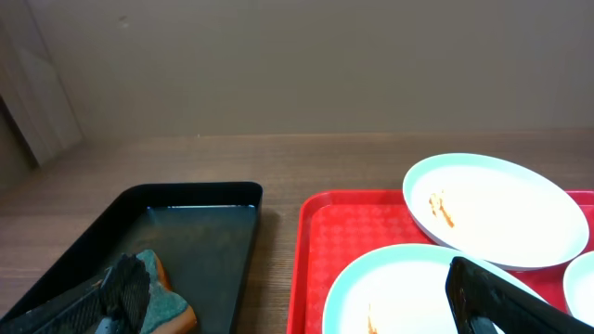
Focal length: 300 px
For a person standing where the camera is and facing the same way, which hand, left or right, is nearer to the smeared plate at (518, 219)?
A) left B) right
B
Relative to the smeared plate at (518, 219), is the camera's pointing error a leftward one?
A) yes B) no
A
